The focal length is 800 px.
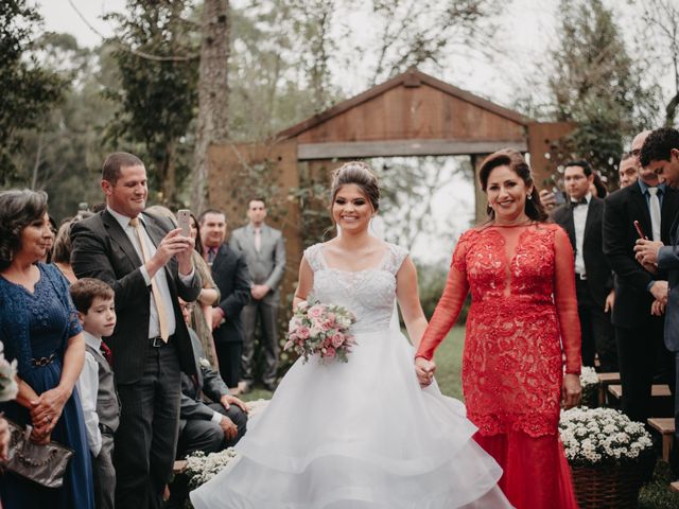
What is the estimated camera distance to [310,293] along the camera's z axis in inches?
176

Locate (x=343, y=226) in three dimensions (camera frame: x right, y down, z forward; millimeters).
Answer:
(21, -157, 4465)

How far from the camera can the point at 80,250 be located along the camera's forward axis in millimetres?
4430

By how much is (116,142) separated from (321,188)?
15.8 feet

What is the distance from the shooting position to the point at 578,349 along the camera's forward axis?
395 centimetres

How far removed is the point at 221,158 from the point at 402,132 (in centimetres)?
257

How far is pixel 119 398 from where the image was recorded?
14.5 ft

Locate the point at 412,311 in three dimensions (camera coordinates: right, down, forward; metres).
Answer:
(0.41, 0.32, 4.49)

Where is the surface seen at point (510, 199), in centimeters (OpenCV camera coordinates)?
(89, -28, 416)

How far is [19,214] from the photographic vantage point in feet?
11.7

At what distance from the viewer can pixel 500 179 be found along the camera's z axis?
418 cm

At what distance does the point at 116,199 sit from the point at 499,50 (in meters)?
12.6

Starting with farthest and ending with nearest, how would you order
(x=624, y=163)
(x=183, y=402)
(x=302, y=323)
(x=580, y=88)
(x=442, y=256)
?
(x=442, y=256)
(x=580, y=88)
(x=624, y=163)
(x=183, y=402)
(x=302, y=323)

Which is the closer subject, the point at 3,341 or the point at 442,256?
the point at 3,341

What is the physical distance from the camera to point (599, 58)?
1280 centimetres

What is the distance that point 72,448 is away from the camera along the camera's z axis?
12.3ft

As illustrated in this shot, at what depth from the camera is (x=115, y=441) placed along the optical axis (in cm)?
446

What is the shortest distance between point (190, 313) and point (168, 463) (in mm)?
1624

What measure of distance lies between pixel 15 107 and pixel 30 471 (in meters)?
8.93

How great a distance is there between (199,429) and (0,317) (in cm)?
228

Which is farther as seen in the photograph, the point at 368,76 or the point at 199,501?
the point at 368,76

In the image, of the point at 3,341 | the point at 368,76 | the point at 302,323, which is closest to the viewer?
the point at 3,341

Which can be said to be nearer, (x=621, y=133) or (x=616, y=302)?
(x=616, y=302)
